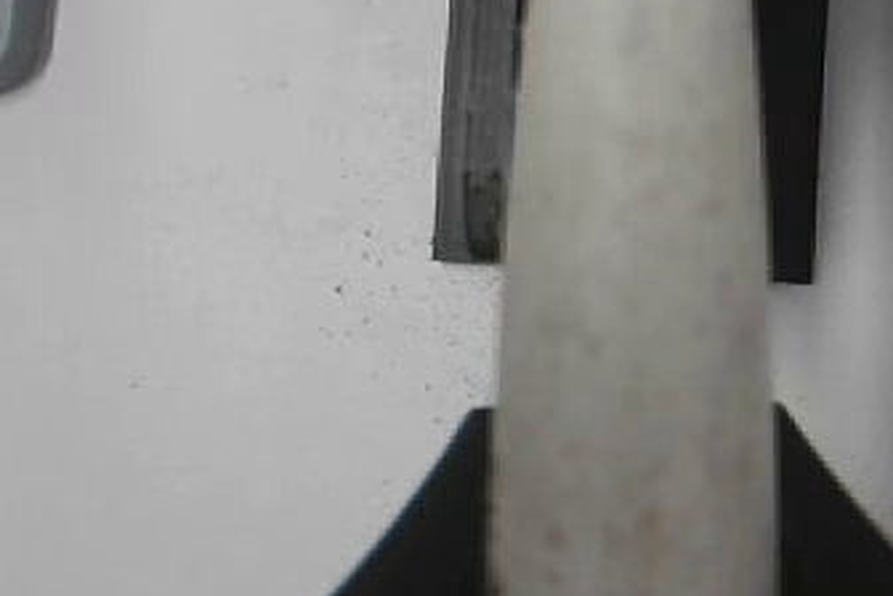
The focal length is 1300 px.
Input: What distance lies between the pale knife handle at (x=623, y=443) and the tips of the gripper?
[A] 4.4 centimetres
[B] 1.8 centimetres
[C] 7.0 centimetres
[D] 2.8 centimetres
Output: [A]
